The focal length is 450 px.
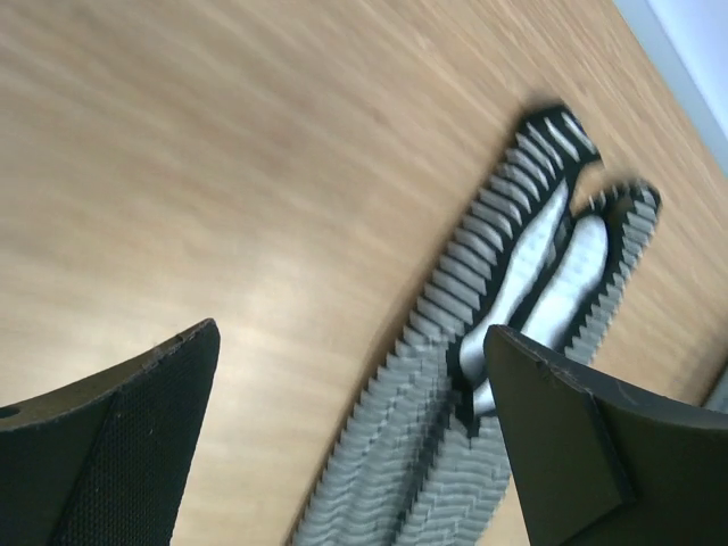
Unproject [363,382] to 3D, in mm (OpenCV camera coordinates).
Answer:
(-1, 66, 277)

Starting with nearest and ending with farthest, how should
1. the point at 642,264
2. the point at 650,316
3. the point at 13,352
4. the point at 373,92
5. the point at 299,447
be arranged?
1. the point at 13,352
2. the point at 373,92
3. the point at 299,447
4. the point at 642,264
5. the point at 650,316

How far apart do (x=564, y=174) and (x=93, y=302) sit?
269 millimetres

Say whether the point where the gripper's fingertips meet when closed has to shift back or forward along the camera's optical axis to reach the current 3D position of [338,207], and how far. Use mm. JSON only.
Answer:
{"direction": "forward", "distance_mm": 83}

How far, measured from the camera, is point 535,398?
0.354 ft

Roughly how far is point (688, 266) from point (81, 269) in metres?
0.487

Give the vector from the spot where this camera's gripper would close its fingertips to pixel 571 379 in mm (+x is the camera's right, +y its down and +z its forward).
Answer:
(47, 4, -56)

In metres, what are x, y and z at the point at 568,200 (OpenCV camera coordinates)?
(0.133, -0.049, 0.290)

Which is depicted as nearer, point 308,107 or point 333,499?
point 308,107

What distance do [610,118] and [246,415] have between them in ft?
1.007

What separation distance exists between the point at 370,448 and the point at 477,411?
0.246 ft

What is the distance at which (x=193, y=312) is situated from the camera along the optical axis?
0.701ft

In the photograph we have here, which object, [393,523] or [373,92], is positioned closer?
[373,92]

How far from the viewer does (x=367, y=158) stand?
0.762 feet

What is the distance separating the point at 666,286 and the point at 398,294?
0.296 meters

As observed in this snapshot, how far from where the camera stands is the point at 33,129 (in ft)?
0.541

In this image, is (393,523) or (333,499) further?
(393,523)

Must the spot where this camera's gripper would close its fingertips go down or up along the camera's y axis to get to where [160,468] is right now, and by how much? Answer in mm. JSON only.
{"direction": "down", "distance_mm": 27}

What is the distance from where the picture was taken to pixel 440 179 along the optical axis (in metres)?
0.257

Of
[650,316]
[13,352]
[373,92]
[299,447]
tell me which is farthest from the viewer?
[650,316]

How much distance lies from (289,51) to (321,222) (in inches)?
3.16

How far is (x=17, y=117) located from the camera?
0.162 m

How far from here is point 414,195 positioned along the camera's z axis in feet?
0.828

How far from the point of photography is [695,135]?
1.179 ft

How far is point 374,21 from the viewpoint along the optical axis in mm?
212

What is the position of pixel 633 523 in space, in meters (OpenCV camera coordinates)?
(0.044, 0.041, 0.073)

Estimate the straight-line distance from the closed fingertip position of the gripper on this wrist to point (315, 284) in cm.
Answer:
9.5
